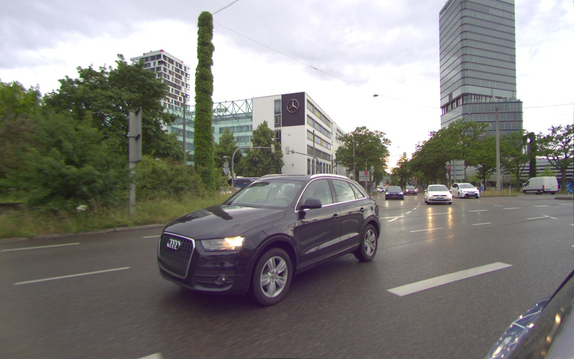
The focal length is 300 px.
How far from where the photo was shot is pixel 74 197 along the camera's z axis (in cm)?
981

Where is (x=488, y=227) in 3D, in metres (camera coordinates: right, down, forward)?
(6.34, 1.53, 9.15)

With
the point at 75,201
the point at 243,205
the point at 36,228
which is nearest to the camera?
the point at 243,205

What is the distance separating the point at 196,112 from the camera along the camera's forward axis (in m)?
18.1

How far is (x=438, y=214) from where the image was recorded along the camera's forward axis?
1340 centimetres

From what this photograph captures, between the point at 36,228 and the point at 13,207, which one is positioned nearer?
the point at 36,228

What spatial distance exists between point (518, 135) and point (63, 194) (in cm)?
7800

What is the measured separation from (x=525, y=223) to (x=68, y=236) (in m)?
14.5

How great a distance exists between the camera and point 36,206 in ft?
30.7

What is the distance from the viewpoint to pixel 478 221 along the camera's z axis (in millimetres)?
10684

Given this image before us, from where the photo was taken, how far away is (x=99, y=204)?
9873 millimetres

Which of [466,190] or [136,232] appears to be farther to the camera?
[466,190]

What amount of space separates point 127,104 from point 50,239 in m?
21.7

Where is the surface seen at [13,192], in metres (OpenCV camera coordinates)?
(-10.27, 0.59, 11.31)

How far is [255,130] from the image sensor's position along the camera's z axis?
6129 cm

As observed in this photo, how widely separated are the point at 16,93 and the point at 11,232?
1320 inches

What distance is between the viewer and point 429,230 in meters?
8.78

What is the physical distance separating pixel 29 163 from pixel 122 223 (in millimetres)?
3025

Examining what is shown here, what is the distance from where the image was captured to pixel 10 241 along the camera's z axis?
7.85 meters

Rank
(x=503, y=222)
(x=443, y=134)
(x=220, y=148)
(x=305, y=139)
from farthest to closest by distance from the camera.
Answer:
(x=305, y=139) > (x=220, y=148) > (x=443, y=134) > (x=503, y=222)

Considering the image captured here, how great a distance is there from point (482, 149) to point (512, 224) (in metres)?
52.4

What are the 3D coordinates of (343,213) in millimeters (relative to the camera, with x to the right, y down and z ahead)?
(974, 579, 4826)

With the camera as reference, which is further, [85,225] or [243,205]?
[85,225]
